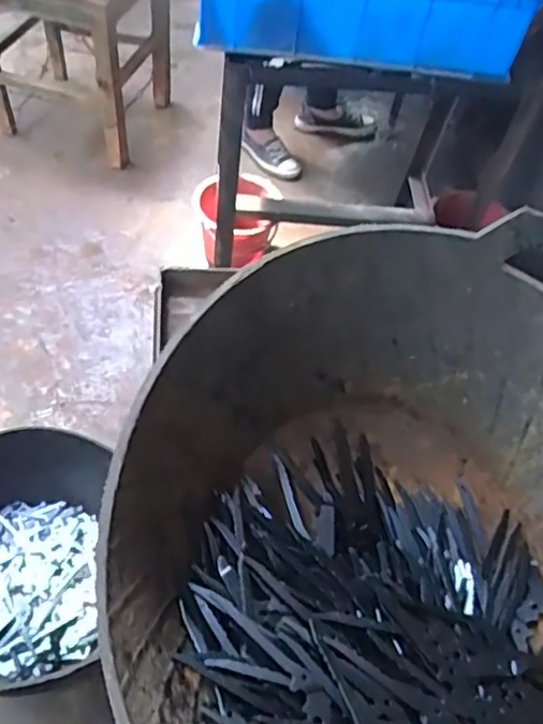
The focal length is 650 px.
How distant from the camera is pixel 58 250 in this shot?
1741 millimetres

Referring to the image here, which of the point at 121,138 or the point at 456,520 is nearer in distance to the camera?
the point at 456,520

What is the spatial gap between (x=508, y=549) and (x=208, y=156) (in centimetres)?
162.7

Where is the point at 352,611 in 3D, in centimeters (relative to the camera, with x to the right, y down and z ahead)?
(6.0, 18.6, 49.3)

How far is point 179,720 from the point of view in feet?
1.320

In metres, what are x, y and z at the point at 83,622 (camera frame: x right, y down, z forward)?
(-0.313, 0.432, 1.071)

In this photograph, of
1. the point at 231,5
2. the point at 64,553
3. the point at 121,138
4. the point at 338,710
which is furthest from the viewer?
the point at 121,138

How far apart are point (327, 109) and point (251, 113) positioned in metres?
0.380

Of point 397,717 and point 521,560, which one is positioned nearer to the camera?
point 397,717

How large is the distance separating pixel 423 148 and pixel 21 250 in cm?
107.2

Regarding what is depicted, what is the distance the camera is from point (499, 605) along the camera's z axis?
0.559 metres

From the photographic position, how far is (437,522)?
0.587 meters

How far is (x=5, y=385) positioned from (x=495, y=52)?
1.146 meters

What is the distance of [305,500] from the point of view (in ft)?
2.007

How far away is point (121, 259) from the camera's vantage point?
1.726 metres

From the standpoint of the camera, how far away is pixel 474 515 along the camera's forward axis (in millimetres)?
607

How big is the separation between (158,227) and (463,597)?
4.747 feet

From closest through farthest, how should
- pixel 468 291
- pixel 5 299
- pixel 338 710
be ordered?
pixel 338 710 < pixel 468 291 < pixel 5 299

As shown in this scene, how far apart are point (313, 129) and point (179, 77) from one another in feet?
1.731

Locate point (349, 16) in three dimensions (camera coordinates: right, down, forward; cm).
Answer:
(11.8, -52.9, 100.6)

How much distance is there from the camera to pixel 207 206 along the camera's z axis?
1621 millimetres

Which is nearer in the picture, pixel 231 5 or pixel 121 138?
pixel 231 5

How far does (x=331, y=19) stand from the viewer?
1010 millimetres
